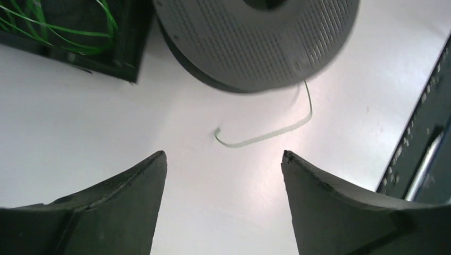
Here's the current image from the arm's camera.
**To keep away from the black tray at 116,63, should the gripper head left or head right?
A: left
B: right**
B

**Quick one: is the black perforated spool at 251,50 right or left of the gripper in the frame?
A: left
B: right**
B

